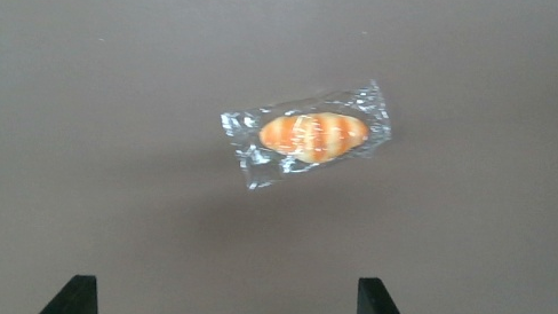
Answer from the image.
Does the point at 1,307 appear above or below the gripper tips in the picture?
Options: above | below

below

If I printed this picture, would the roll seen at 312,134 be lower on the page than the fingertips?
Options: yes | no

no

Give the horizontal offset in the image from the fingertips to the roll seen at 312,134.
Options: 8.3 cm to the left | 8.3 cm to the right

8.3 cm to the right

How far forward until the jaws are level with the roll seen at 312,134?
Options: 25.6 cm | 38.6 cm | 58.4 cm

38.6 cm

